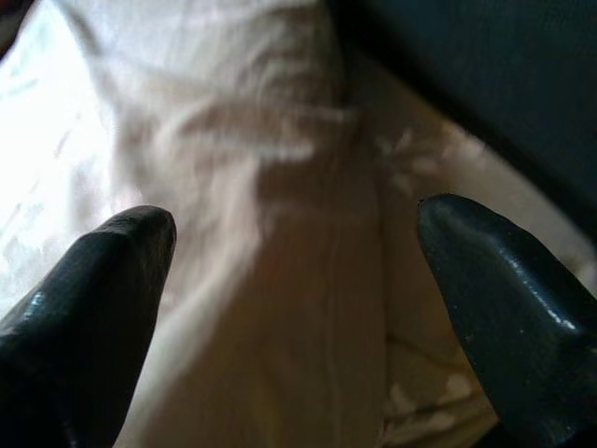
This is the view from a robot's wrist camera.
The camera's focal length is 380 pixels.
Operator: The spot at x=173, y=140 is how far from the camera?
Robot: 19.9 cm
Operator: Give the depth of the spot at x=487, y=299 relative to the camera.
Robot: 7.2 cm
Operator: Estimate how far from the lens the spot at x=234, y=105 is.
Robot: 21.1 cm
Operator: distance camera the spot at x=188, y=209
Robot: 16.8 cm
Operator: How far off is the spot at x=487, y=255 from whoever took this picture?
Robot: 7.1 cm
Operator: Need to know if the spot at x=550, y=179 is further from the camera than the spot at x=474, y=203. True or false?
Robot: true
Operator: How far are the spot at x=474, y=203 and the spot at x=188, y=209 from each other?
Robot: 12.2 cm
